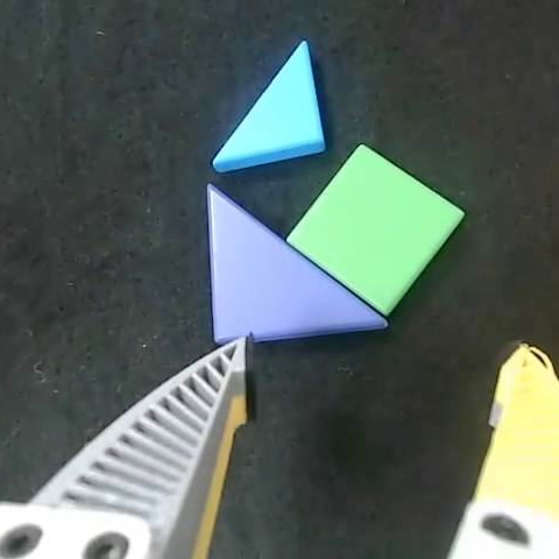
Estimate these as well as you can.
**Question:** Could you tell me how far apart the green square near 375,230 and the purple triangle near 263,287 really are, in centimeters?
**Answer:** 3.3 centimeters

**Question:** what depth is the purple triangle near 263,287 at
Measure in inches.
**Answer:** 5.6 inches

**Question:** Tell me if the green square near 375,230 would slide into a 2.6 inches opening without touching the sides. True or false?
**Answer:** true

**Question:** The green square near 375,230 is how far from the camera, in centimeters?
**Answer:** 14.0 centimeters

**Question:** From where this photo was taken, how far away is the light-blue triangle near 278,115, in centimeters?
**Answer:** 15.5 centimeters

